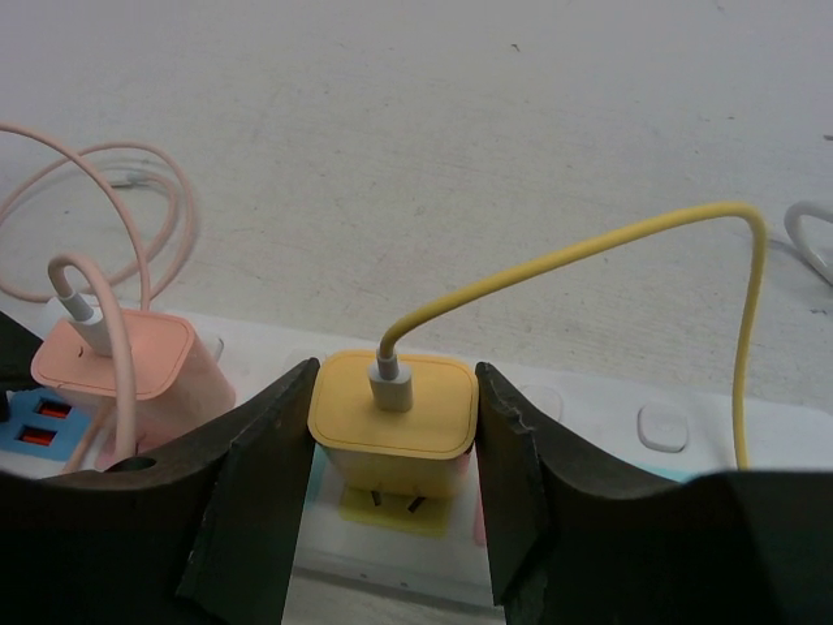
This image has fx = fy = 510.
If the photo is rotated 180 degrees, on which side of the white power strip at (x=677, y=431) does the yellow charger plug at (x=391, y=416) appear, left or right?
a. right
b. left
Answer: a.
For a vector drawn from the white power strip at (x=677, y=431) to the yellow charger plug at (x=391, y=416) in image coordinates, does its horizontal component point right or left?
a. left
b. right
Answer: a.
